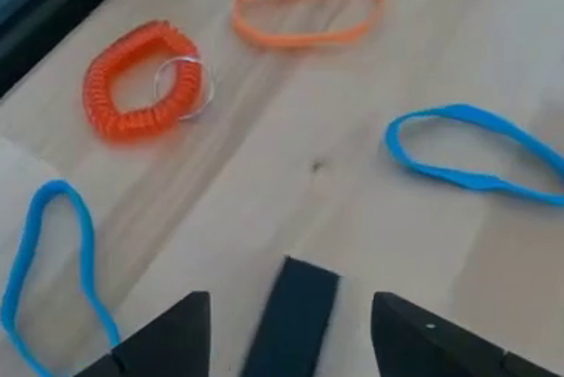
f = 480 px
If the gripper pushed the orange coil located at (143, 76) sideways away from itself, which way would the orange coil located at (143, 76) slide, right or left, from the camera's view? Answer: left
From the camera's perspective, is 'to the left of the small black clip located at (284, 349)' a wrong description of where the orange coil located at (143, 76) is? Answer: no
